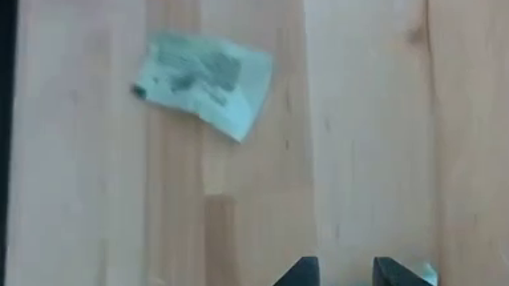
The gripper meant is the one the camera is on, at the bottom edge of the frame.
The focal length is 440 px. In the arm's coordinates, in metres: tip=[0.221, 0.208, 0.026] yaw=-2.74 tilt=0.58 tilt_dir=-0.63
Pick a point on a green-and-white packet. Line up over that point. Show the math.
Green-and-white packet: at (205, 76)
Spot straight below the gripper: (379, 275)
Error right in the picture ≈ -0.063 m
Error up in the picture ≈ 0.074 m
Picture right, in the arm's axes = (cos(yaw), sin(yaw)) = (cos(-2.74), sin(-2.74)) = (-0.920, -0.391)
Picture up, in the arm's axes = (-sin(yaw), cos(yaw)) = (0.391, -0.920)
Move = error right · picture right + error up · picture up = -0.063 · (-0.920, -0.391) + 0.074 · (0.391, -0.920) = (0.087, -0.043) m
Target = tip + move = (0.221, 0.208) + (0.087, -0.043) = (0.308, 0.165) m
Distance to move = √(0.087² + (-0.043)²) = 0.097 m
Lined up to begin with (within 0.02 m)? 0.097 ≥ 0.02, so no
